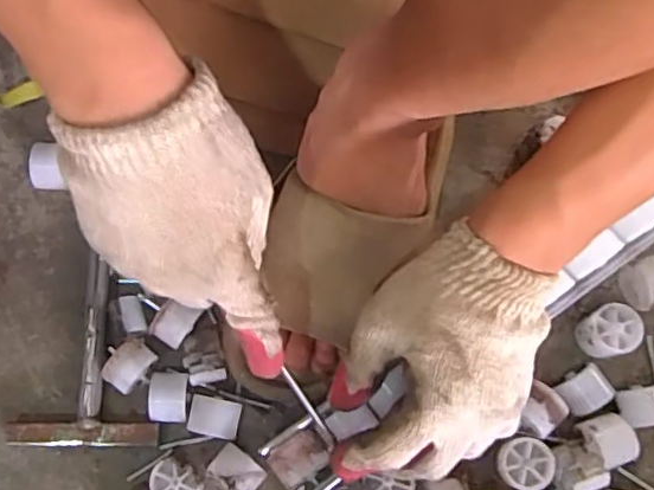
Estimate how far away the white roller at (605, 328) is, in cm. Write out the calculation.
Endpoints: (574, 331), (645, 331)
Real size ≈ 4.9 cm
Size in pixels = 645 − 574 = 71 px
Focal length ≈ 690 px
Depth = focal length × real size / size in pixels = 690 × 4.9 / 71 = 47.6 cm
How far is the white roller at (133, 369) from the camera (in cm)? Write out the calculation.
Endpoints: (144, 340), (111, 386)
Real size ≈ 3.9 cm
Size in pixels = √((144 − 111)² + (386 − 340)²) = 57 px
Depth = focal length × real size / size in pixels = 690 × 3.9 / 57 = 47.2 cm
